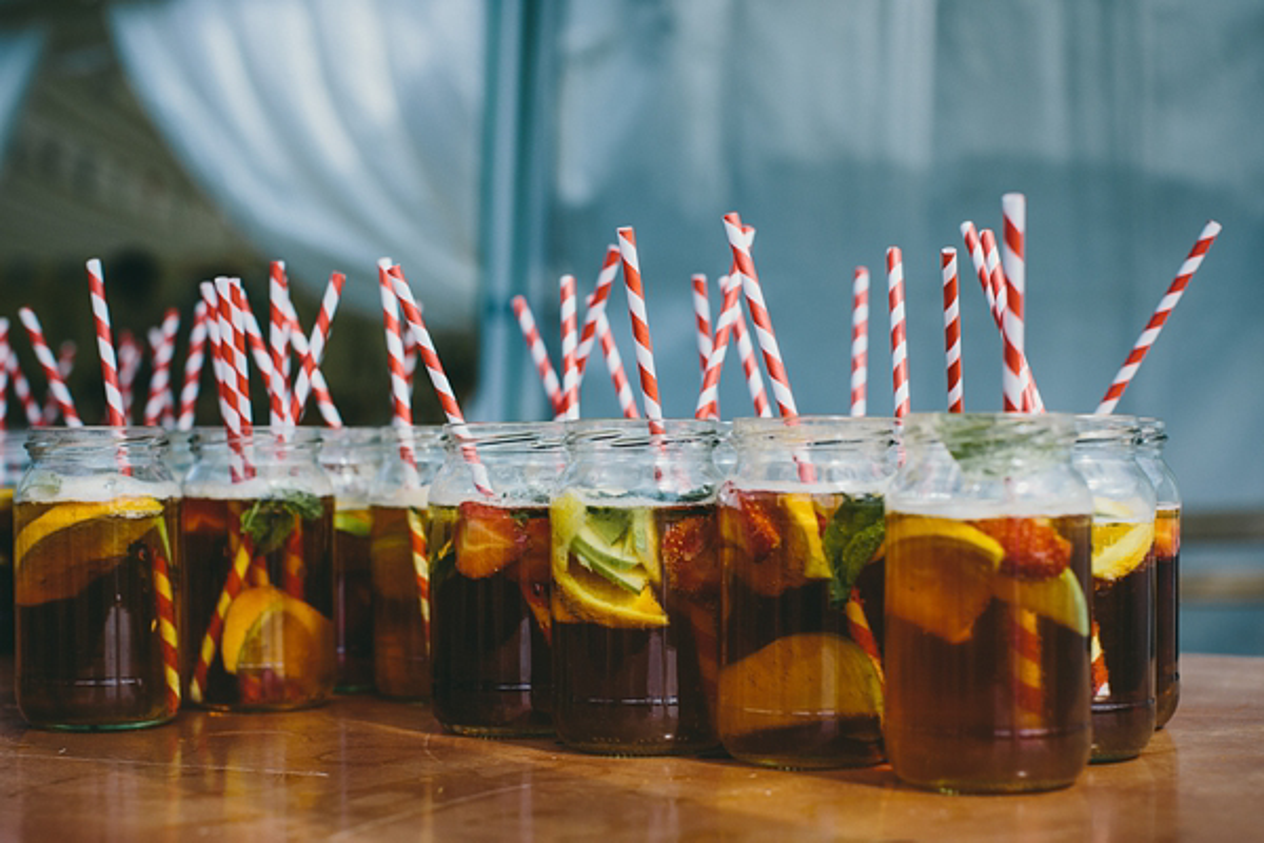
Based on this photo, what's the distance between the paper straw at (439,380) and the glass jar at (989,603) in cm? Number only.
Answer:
27.0
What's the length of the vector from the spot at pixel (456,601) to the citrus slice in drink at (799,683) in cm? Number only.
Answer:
15.6
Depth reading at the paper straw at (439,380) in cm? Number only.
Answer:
87.1
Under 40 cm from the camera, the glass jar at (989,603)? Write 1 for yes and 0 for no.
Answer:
0
